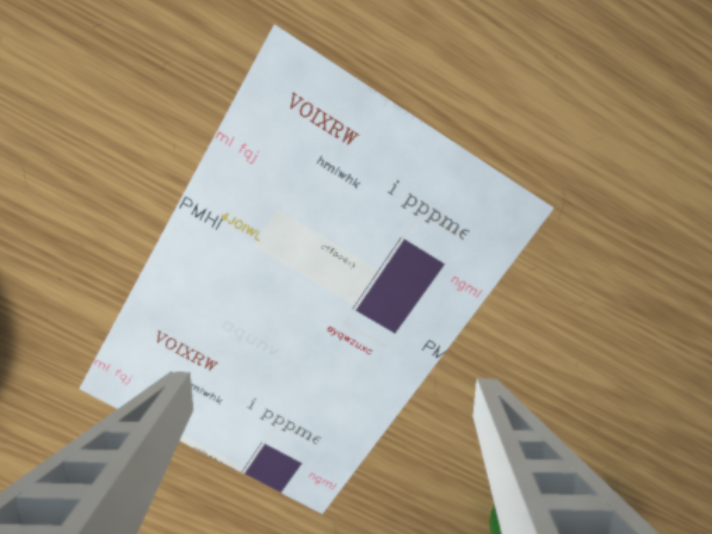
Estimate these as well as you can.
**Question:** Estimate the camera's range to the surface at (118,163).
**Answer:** About 362 millimeters

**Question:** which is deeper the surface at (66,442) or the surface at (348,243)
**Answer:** The surface at (66,442)

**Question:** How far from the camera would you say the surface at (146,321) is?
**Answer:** About 399 millimeters

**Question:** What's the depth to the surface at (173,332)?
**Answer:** About 401 millimeters

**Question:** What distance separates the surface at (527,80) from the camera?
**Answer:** About 333 millimeters

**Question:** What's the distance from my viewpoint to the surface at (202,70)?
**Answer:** About 340 millimeters

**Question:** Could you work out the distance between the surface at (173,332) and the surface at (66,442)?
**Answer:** About 132 millimeters

